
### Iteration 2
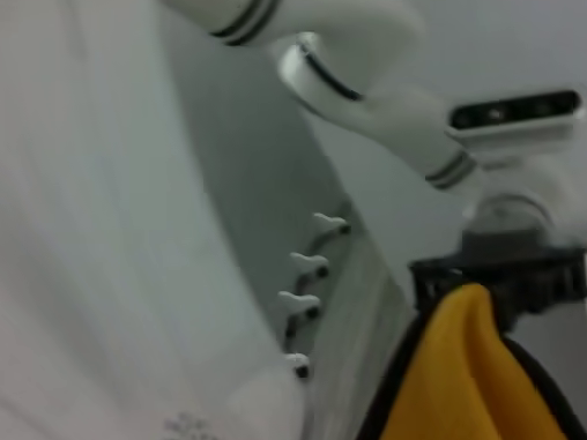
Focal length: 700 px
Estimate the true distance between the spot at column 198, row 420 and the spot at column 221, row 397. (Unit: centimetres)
1.6 cm

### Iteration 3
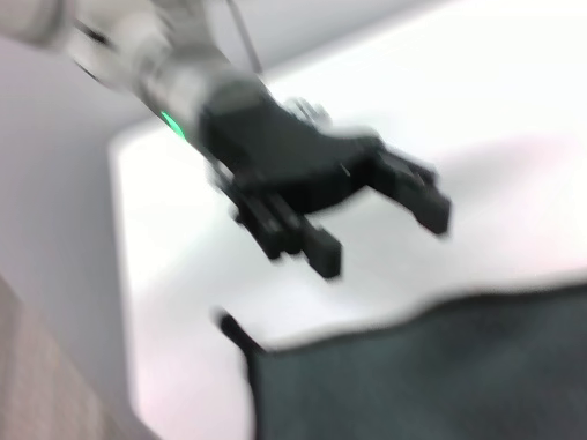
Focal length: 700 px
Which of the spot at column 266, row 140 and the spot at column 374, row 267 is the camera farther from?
the spot at column 374, row 267
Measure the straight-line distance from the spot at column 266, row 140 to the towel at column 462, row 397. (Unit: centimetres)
20.1 cm
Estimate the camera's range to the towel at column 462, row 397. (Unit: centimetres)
43.9 cm
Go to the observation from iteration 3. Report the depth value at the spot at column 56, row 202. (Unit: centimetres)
85.9 cm
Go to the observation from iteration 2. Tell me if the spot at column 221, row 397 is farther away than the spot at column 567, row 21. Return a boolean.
false
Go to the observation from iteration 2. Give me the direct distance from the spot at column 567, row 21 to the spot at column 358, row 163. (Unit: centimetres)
26.5 cm
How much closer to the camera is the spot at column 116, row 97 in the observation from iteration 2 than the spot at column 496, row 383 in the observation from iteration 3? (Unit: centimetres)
17.6 cm
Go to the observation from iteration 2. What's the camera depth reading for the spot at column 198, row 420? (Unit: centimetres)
25.2 cm
